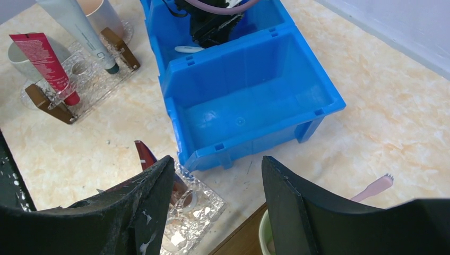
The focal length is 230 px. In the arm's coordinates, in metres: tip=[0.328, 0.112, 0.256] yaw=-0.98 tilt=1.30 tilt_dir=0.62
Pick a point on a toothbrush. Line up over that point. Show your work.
Toothbrush: at (381, 184)
Spot straight below the gripper: (234, 204)
Offset right in the image ≈ 0.138 m
Offset up in the image ≈ -0.005 m (measured in the arm's xy plane; from this camera angle, the point appears above the landing spot)
Image right, in the arm's axes = (cos(yaw), sin(yaw)) = (cos(-0.98), sin(-0.98)) = (0.557, -0.830)
Image up, in the arm's axes = (-sin(yaw), cos(yaw)) = (0.830, 0.557)
Move = offset right * image right + offset up * image up = 0.138 * (0.557, -0.830) + (-0.005) * (0.830, 0.557) = (0.073, -0.117) m
Target = tip + move = (0.328, 0.112) + (0.073, -0.117) = (0.401, -0.005) m
Length of the move = sqrt(0.073^2 + (-0.117)^2) = 0.138 m
Already lined up (within 0.02 m)? 0.138 >= 0.02, so no
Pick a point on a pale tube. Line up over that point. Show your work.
Pale tube: at (65, 10)
Spot straight below the gripper: (234, 204)
Offset right in the image ≈ -0.251 m
Offset up in the image ≈ 0.267 m
Image right, in the arm's axes = (cos(yaw), sin(yaw)) = (cos(-0.98), sin(-0.98)) = (0.557, -0.830)
Image up, in the arm's axes = (-sin(yaw), cos(yaw)) = (0.830, 0.557)
Move = offset right * image right + offset up * image up = -0.251 * (0.557, -0.830) + 0.267 * (0.830, 0.557) = (0.082, 0.357) m
Target = tip + move = (0.328, 0.112) + (0.082, 0.357) = (0.410, 0.469) m
Length of the move = sqrt(0.082^2 + 0.357^2) = 0.366 m
Already lined up (within 0.02 m)? 0.366 >= 0.02, so no
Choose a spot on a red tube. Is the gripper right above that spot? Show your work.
Red tube: at (33, 44)
Spot straight below the gripper: (234, 204)
Offset right in the image ≈ -0.304 m
Offset up in the image ≈ 0.222 m
Image right, in the arm's axes = (cos(yaw), sin(yaw)) = (cos(-0.98), sin(-0.98)) = (0.557, -0.830)
Image up, in the arm's axes = (-sin(yaw), cos(yaw)) = (0.830, 0.557)
Move = offset right * image right + offset up * image up = -0.304 * (0.557, -0.830) + 0.222 * (0.830, 0.557) = (0.015, 0.376) m
Target = tip + move = (0.328, 0.112) + (0.015, 0.376) = (0.343, 0.488) m
Length of the move = sqrt(0.015^2 + 0.376^2) = 0.376 m
Lined up (within 0.02 m)? 0.376 >= 0.02, so no
